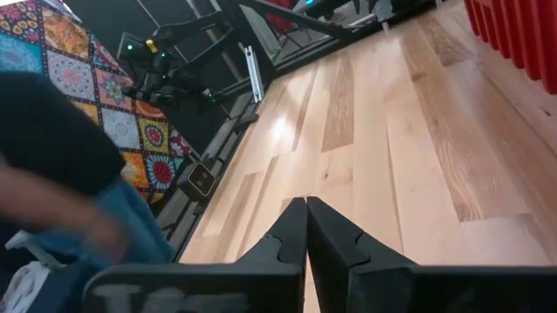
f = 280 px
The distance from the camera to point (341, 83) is fifty-three centimetres.
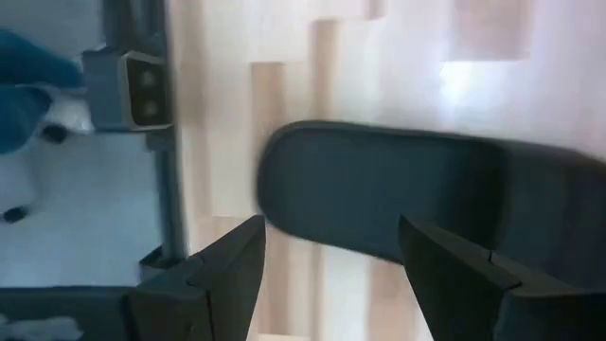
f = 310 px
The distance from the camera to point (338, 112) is twenty-one centimetres.
